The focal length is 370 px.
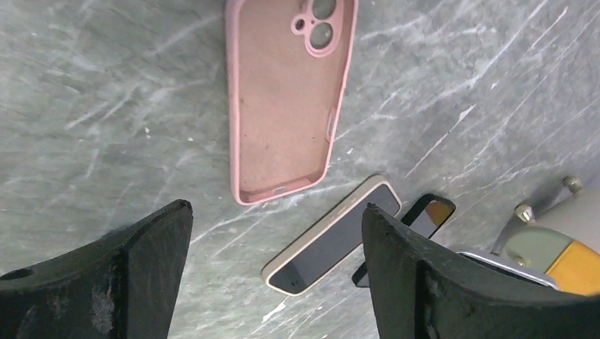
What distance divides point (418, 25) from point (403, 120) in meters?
0.085

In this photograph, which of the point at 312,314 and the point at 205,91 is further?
the point at 312,314

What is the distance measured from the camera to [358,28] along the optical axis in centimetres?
23.5

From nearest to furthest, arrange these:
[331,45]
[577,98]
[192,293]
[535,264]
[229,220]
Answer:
[331,45]
[229,220]
[192,293]
[577,98]
[535,264]

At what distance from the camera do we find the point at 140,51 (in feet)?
0.583

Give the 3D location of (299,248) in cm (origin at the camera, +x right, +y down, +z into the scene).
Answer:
(-0.1, 7.3, 34.6)

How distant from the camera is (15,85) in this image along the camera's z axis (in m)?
0.160

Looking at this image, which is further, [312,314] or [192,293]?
[312,314]

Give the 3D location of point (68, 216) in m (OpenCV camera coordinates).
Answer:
(-0.136, 0.028, 0.215)

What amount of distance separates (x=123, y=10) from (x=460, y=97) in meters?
0.287

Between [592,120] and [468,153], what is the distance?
28.8cm

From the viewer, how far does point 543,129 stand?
487 mm

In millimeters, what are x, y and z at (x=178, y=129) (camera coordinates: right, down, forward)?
(-71, -23, 216)

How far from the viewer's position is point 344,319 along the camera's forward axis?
56.2 centimetres

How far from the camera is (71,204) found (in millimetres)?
211

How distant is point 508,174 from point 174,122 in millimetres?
479

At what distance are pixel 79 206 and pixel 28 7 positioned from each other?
0.114m

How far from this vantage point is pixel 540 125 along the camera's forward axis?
1.556 ft

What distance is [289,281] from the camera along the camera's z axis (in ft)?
1.228

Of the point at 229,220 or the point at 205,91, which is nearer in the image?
the point at 205,91

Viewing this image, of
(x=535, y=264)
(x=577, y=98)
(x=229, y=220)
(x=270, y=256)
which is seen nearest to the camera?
(x=229, y=220)

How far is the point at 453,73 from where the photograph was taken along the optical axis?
315 millimetres

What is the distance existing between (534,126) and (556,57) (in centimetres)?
10.4
